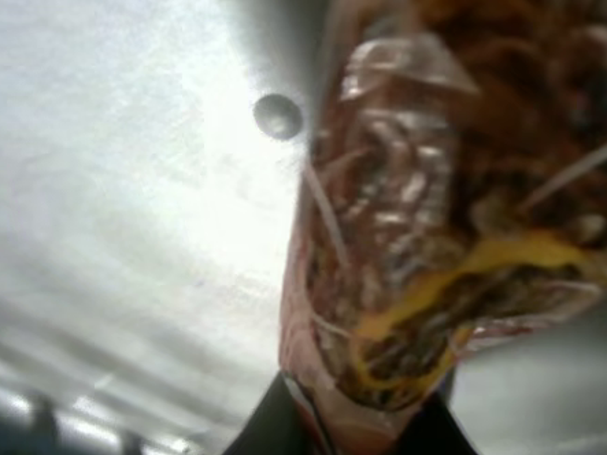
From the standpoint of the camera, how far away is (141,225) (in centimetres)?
8.2

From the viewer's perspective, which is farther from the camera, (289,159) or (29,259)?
(29,259)

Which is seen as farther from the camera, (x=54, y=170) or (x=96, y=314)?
(x=96, y=314)

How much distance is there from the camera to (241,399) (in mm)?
128

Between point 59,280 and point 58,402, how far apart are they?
8.3 centimetres

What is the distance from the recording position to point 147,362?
125 millimetres

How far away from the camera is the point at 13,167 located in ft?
0.265

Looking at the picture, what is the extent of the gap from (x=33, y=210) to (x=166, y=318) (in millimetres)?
35

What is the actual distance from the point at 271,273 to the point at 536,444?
0.087 m

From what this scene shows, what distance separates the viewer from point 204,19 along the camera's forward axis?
5.2 cm

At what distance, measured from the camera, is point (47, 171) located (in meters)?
0.079

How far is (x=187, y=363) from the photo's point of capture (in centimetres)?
12.0

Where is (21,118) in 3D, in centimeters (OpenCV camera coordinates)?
(-4.2, -1.6, 7.1)

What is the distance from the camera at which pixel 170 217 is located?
0.079 m

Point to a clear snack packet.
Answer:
(509, 184)

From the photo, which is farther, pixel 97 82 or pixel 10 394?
pixel 10 394

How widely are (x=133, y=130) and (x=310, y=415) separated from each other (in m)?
0.049

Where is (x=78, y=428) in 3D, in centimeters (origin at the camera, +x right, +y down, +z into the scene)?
(-8.2, 7.4, 17.5)
